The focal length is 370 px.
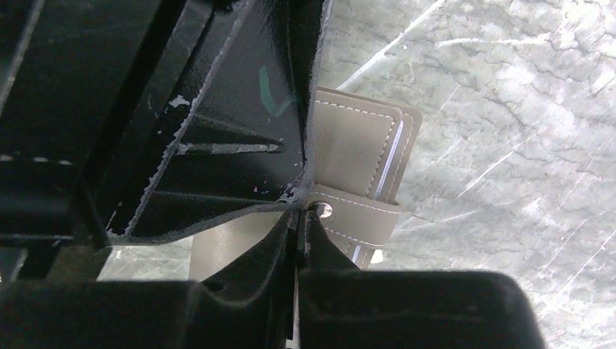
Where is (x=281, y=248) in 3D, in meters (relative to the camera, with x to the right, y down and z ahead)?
(-0.008, 0.021, 0.107)

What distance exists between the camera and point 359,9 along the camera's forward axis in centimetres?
13.4

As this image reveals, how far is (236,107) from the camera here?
0.288 ft

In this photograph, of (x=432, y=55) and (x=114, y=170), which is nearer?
(x=114, y=170)

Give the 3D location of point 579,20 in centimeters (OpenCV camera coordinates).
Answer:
(10.7, -6.1, 14.4)

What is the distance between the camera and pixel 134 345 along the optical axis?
0.031 meters

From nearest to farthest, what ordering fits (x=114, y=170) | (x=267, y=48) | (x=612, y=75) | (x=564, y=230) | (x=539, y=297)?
(x=114, y=170), (x=267, y=48), (x=612, y=75), (x=564, y=230), (x=539, y=297)

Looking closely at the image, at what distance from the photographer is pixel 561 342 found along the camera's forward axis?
0.230m

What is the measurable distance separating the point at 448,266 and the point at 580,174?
0.253 feet

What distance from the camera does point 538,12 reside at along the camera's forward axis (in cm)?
14.1

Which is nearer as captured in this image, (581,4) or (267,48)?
(267,48)

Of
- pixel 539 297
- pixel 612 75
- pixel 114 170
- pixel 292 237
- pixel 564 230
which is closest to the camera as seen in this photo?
pixel 114 170

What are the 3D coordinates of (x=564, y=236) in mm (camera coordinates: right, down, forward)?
(135, 33, 192)

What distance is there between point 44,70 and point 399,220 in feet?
0.517

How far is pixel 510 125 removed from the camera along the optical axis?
161mm

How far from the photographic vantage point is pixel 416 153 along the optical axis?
162mm

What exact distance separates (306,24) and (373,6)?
0.212 feet

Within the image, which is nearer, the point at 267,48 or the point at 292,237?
the point at 267,48

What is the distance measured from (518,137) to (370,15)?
87 mm

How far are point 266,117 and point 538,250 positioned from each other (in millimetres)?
173

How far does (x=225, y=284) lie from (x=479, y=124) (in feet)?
0.426

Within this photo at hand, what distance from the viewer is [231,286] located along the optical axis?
0.076 m

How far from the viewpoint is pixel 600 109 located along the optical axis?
162 millimetres
